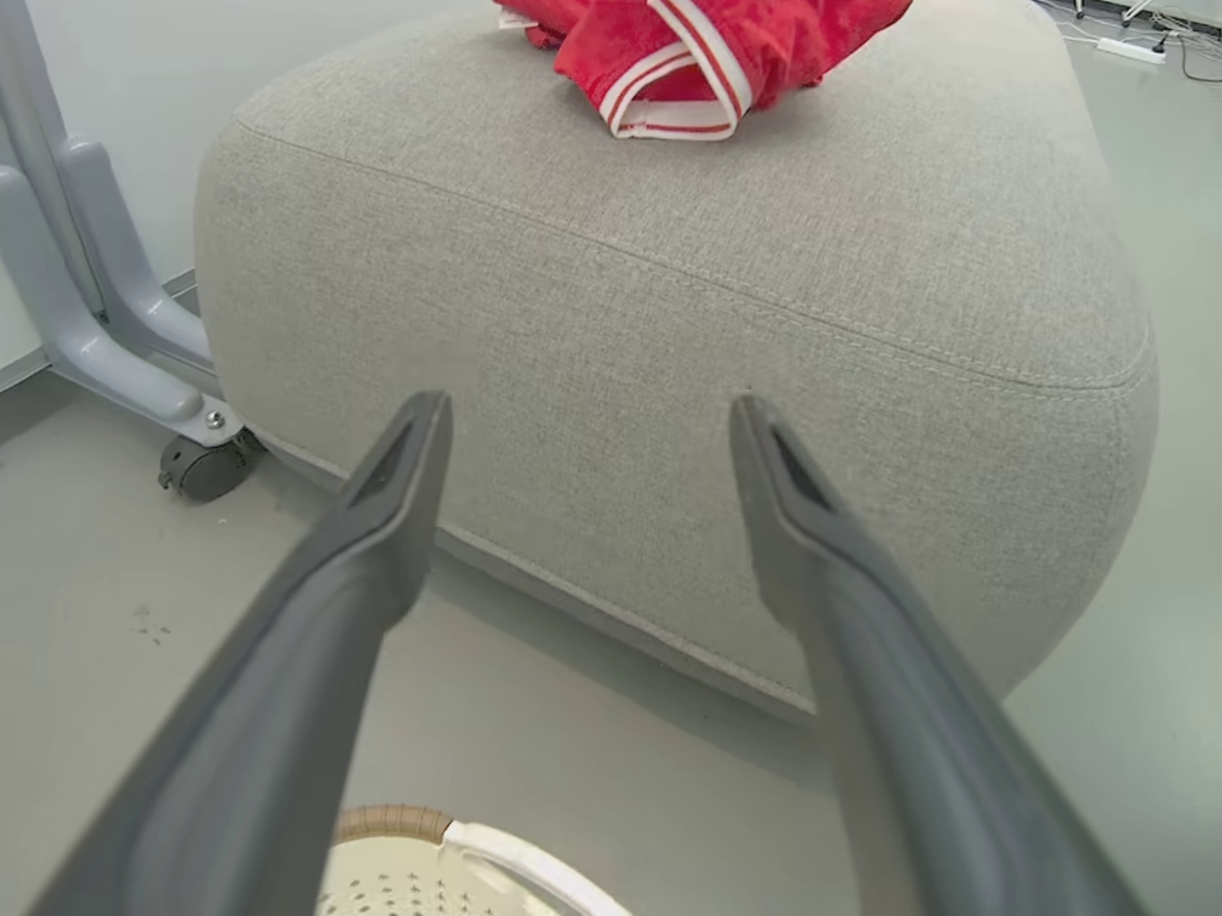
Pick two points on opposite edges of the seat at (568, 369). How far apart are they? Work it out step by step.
Physical size: about 53.3 cm
Edge pixels: (233, 406), (1142, 307)
Size in pixels = sqrt((1142 - 233)^2 + (406 - 307)^2) = 914 px
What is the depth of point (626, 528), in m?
0.367
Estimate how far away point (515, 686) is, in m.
0.492
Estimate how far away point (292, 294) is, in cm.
40.3
